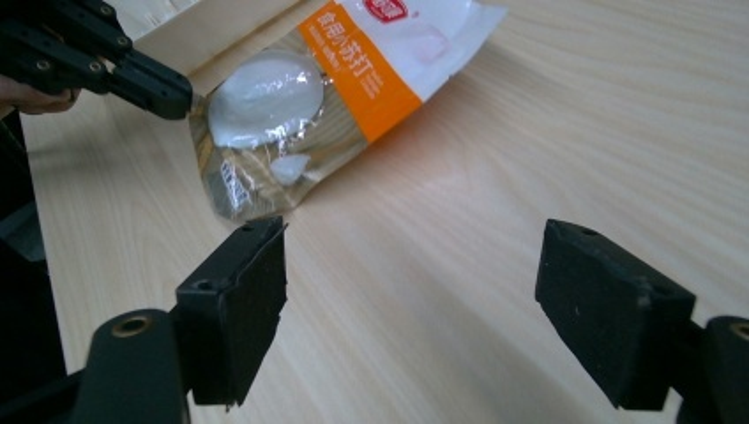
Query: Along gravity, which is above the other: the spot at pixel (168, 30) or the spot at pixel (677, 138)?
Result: the spot at pixel (168, 30)
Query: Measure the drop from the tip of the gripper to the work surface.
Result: about 3.2 inches
